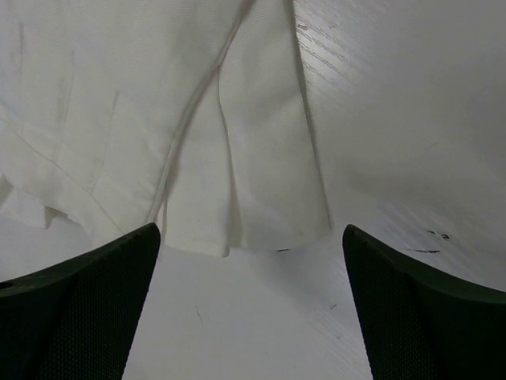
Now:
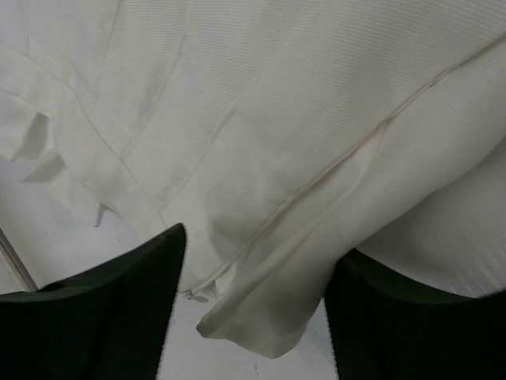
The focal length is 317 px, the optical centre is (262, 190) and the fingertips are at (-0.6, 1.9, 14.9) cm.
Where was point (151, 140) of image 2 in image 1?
[71, 138]
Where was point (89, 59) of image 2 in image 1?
[10, 89]
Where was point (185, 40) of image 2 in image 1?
[74, 53]
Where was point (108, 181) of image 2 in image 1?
[47, 182]
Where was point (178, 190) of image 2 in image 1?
[100, 170]
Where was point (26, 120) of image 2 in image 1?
out of view
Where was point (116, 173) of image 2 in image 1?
[51, 175]
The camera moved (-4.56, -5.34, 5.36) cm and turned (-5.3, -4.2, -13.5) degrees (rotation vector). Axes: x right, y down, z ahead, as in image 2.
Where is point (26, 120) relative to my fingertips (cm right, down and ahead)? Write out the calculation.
Match in image 1: out of view, so can't triangulate
Estimated depth ≈ 24.5 cm
Right of the camera ≈ -18.6 cm
Down from the camera ≈ -5.5 cm
From the fingertips = (right, down, depth) − fingertips = (-18.6, -5.5, 24.5) − (-0.6, 1.9, 14.9) = (-18.0, -7.4, 9.6) cm
If I closed now, would that point be between the fingertips? no
